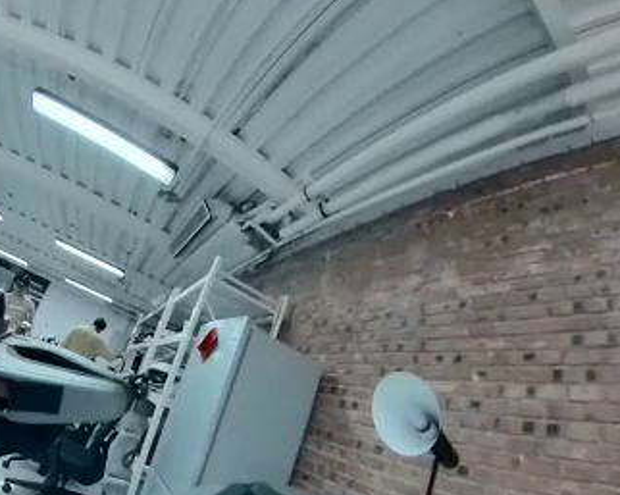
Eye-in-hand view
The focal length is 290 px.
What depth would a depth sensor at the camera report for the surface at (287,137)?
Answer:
Approximately 2.06 metres.
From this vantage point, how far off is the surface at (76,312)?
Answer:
Approximately 4.46 metres.
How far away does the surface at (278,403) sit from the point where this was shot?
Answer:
Approximately 1.18 metres.
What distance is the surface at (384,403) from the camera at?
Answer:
Approximately 0.51 metres.
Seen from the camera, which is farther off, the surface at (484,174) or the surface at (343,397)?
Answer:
The surface at (484,174).
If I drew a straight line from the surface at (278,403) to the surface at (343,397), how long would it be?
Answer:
Approximately 0.34 metres.
